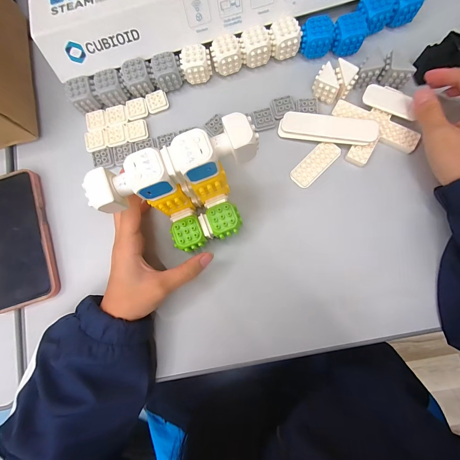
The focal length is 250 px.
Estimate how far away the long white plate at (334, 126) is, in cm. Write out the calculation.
Edge pixels: (279, 123), (379, 134)
True size ≈ 12.0 cm
Size in pixels = √((379 - 279)² + (134 - 123)²) = 101 px
Depth = focal length × true size / size in pixels = 250 × 12.0 / 101 = 29.7 cm
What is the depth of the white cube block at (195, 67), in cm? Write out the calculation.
Edge pixels: (195, 44), (195, 85)
True size ≈ 5.2 cm
Size in pixels = 85 - 44 = 41 px
Depth = focal length × true size / size in pixels = 250 × 5.2 / 41 = 31.7 cm
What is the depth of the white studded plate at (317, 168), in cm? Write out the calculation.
Edge pixels: (335, 144), (295, 184)
True size ≈ 6.8 cm
Size in pixels = √((335 - 295)² + (184 - 144)²) = 57 px
Depth = focal length × true size / size in pixels = 250 × 6.8 / 57 = 29.8 cm
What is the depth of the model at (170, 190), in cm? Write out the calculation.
Edge pixels: (88, 205), (258, 136)
True size ≈ 16.9 cm
Size in pixels = √((258 - 88)² + (205 - 136)²) = 183 px
Depth = focal length × true size / size in pixels = 250 × 16.9 / 183 = 23.1 cm
